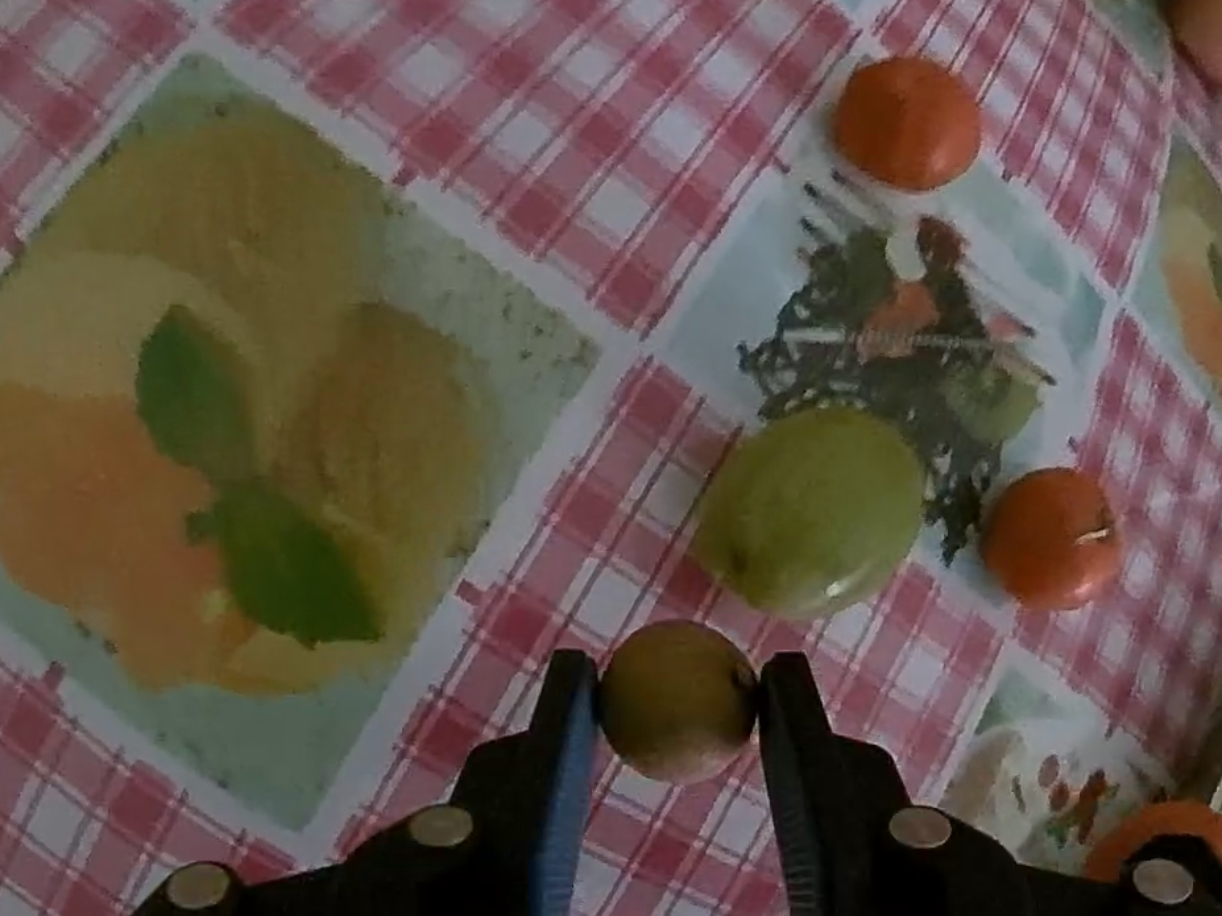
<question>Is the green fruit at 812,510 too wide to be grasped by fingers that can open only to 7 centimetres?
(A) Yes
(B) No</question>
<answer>(B)</answer>
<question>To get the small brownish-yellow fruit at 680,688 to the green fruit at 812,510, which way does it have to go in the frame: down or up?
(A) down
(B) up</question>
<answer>(B)</answer>
